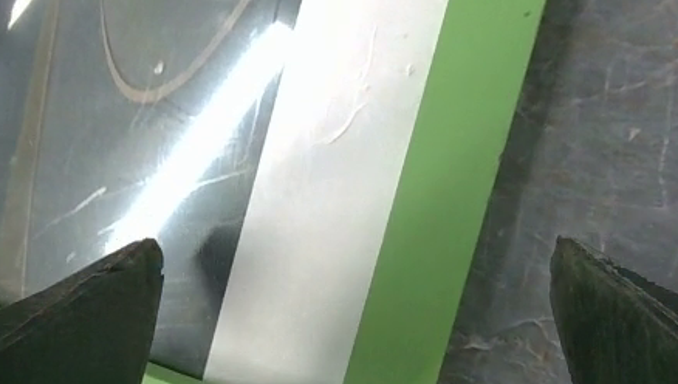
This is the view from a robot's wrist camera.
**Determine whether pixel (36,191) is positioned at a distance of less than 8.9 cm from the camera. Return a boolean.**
false

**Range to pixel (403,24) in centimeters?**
15.7 cm

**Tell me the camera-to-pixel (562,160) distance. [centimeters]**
15.8 cm

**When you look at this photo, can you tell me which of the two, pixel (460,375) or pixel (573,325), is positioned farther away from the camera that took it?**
pixel (460,375)

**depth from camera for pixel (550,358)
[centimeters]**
16.0 cm

